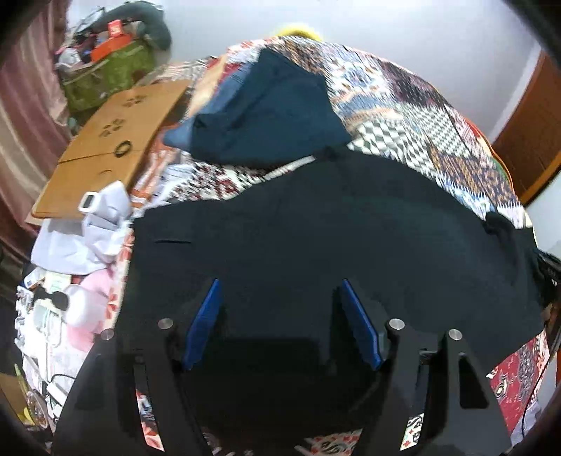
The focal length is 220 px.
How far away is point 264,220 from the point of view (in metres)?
0.194

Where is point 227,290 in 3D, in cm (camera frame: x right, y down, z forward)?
(-4.1, 5.0, 15.7)

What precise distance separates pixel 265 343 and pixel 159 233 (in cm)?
15.4

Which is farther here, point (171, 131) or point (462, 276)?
point (171, 131)

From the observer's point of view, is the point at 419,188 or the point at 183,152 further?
the point at 183,152

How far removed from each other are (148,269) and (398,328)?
21.0 cm

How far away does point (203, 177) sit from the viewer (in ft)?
0.965

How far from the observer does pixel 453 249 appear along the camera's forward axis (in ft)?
0.463

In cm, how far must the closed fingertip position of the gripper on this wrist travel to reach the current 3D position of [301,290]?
2.0

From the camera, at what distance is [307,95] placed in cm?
39.3

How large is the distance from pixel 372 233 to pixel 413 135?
281 mm

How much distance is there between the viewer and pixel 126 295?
0.559 ft

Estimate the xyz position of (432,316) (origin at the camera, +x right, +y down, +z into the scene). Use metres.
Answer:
(0.103, 0.061, 0.110)

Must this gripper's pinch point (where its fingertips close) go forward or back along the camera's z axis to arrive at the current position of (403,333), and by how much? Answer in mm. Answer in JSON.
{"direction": "back", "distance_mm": 67}

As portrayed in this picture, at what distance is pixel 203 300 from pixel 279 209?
0.122m

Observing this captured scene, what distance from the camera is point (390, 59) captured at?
102.5cm

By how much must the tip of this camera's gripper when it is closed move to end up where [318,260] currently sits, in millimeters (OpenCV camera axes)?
(27, -10, 23)

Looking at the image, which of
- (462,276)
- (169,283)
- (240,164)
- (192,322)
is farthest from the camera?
(240,164)

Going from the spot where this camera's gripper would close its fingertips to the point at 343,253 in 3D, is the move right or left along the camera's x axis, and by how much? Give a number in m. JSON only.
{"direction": "right", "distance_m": 0.046}

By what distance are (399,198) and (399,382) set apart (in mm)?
169

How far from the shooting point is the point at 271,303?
14.1cm

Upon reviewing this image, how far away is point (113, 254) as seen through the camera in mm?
264

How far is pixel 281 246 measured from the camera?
0.170 m

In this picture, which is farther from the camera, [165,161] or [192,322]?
[165,161]

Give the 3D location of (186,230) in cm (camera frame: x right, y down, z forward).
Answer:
(-9.3, 0.4, 19.8)

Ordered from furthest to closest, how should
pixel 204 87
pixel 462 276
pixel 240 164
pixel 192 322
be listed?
1. pixel 204 87
2. pixel 240 164
3. pixel 462 276
4. pixel 192 322

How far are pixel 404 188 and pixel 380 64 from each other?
0.640 metres
